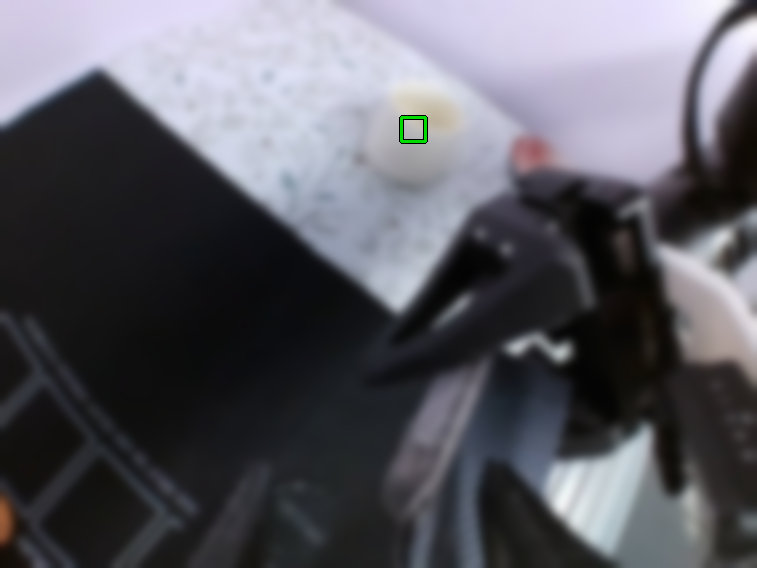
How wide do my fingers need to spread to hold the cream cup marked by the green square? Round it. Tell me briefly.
About 4 in, judging by the image.

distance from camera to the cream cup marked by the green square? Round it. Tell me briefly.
15 in or so.

